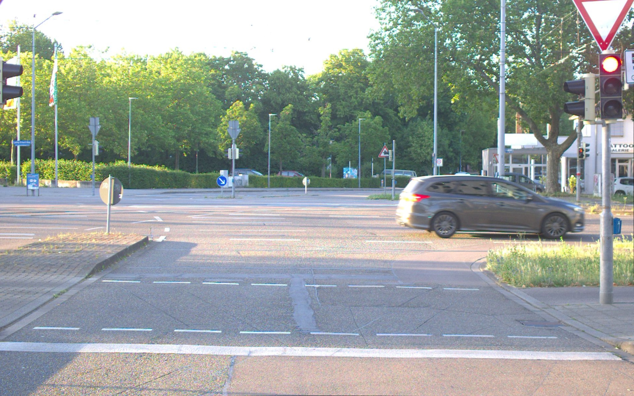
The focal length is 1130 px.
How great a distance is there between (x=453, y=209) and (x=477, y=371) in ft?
56.6

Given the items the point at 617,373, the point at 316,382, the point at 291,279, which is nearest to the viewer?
the point at 316,382

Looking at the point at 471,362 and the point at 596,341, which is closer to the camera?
the point at 471,362

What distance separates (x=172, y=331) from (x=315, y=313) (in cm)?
222

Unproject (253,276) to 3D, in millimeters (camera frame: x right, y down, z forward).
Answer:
(-923, 1235, 16996)

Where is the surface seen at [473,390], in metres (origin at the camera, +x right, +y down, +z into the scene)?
(1.19, 1.47, 8.52)

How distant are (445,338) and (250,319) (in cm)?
229

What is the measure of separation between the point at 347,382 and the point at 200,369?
1.26 meters

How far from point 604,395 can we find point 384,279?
29.1ft

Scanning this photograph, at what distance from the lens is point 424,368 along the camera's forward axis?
9447 mm

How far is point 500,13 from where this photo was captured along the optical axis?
217ft

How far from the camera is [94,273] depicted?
54.0ft

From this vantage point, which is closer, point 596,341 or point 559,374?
point 559,374

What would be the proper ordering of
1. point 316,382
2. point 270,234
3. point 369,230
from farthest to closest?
point 369,230 → point 270,234 → point 316,382

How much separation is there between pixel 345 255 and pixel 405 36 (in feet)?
163

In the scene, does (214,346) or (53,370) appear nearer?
(53,370)

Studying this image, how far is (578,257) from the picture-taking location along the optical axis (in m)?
20.6

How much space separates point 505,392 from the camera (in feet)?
27.9

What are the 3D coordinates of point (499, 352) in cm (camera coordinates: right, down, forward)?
(174, 148, 1065)

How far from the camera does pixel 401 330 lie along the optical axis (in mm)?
11948

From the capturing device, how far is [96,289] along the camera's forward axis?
14.9 metres

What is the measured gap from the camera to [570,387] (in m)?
8.71

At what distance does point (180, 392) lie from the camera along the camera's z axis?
325 inches
